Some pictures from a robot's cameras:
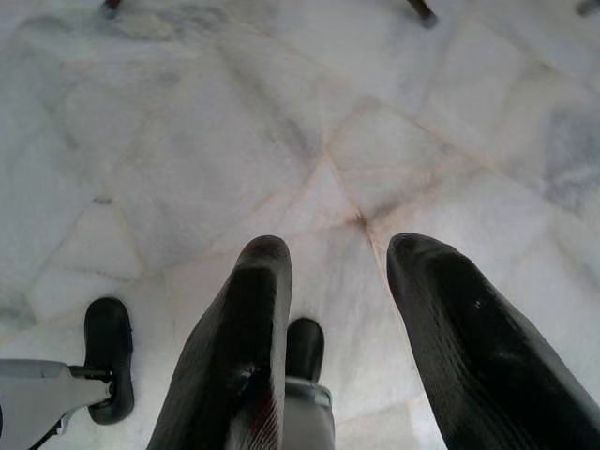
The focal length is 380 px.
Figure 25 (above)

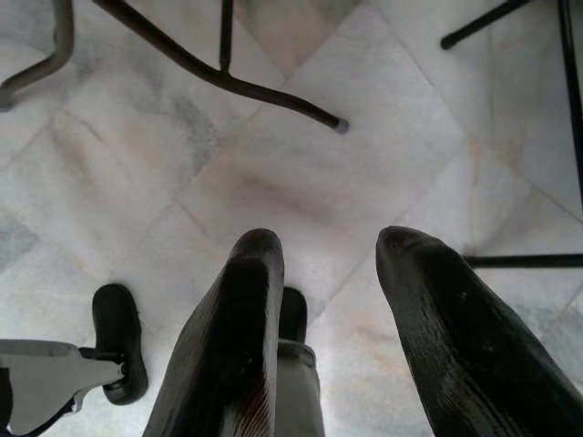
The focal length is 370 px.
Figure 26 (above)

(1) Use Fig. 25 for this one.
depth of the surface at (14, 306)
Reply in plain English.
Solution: The distance from the camera to the surface at (14, 306) is 25.1 inches.
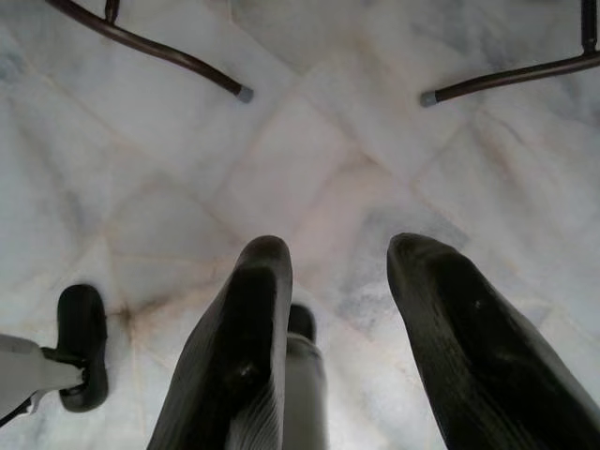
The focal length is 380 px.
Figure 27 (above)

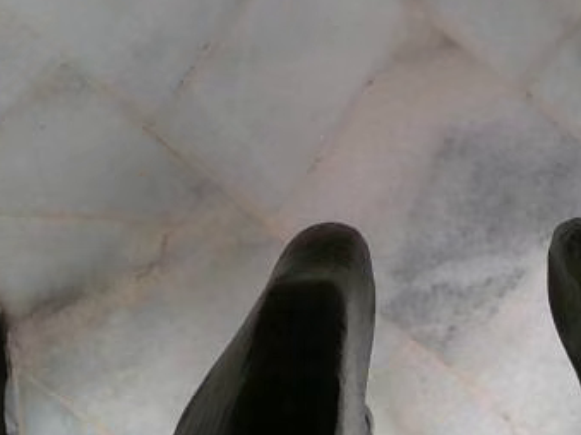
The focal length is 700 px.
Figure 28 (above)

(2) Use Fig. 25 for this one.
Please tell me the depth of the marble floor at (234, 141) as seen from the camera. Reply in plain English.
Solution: The distance from the camera to the marble floor at (234, 141) is 27.2 inches.
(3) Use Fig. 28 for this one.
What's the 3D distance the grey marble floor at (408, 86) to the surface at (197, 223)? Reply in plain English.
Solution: The distance separating the grey marble floor at (408, 86) and the surface at (197, 223) is roughly 9.3 inches.
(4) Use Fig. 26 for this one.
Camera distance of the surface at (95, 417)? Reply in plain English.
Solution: The surface at (95, 417) sits 24.0 inches from the camera.
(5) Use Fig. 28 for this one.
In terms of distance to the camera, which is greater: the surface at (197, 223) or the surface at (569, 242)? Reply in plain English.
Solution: Of the surface at (197, 223) and the surface at (569, 242), the one sitting further away is the surface at (197, 223).
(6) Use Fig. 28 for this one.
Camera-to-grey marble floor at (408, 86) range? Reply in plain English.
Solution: The distance from the camera to the grey marble floor at (408, 86) is 25.7 inches.
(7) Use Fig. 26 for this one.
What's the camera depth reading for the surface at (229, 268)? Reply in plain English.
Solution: The surface at (229, 268) lies at roughly 2.9 inches from the camera.
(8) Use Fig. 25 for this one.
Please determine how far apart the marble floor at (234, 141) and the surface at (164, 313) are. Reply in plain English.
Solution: The surface at (164, 313) lies at a distance from the marble floor at (234, 141) of about 12.8 inches.
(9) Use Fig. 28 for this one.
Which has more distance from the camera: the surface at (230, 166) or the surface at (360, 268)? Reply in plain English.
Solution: Of the two, the surface at (360, 268) and the surface at (230, 166), the farther is the surface at (230, 166).
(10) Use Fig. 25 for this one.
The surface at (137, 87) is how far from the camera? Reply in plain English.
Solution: Relative to the camera, the surface at (137, 87) sits at a depth of 27.8 inches.
